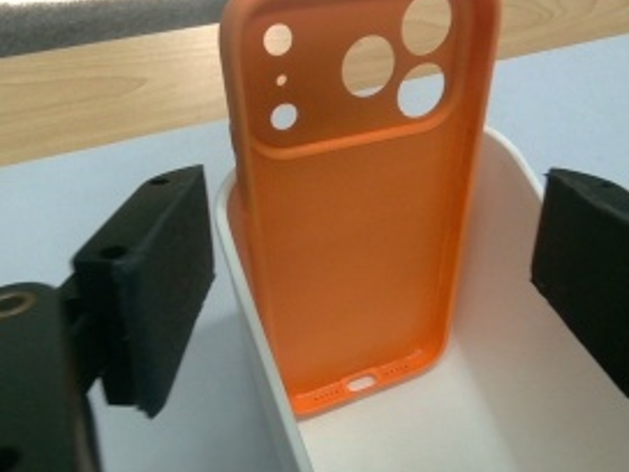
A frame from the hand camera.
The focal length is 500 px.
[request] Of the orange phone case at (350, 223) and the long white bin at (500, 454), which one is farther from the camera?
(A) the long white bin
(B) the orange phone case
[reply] A
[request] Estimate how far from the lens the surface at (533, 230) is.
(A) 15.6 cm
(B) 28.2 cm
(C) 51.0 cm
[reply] A
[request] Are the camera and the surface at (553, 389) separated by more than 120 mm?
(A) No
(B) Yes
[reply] B
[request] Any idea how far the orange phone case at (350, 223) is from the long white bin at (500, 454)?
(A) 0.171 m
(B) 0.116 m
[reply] B
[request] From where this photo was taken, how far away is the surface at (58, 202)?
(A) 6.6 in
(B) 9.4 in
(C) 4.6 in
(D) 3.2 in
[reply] B
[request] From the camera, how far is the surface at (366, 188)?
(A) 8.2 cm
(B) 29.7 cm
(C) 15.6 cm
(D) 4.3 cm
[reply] C
